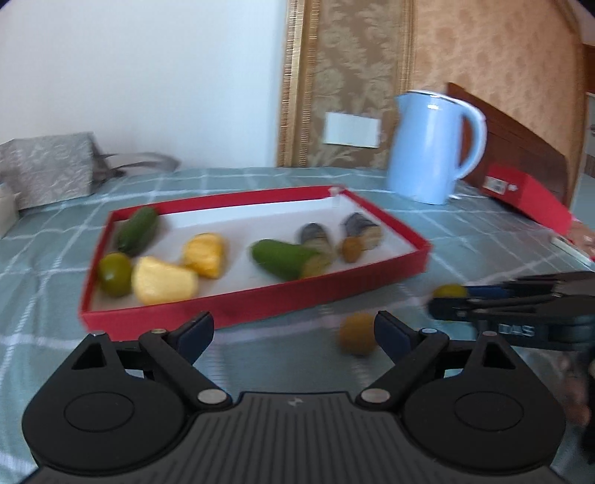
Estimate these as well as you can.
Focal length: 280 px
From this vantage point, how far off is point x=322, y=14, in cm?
54.3

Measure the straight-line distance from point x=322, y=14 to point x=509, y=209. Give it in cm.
73.8

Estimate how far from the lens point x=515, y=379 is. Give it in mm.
52

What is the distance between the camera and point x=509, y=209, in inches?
23.9

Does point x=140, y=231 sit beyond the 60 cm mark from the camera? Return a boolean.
False

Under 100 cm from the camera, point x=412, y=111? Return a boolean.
True

